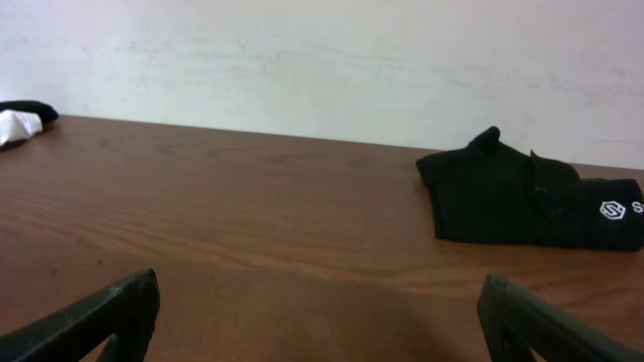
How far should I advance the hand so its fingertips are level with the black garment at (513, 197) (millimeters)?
In the gripper's forward direction, the gap from the tips to the black garment at (513, 197) measures 286 mm.

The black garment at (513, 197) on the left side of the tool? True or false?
false

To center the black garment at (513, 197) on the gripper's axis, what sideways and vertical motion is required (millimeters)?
To center the black garment at (513, 197) on the tool axis, the gripper moves 239 mm to the right and 116 mm down.

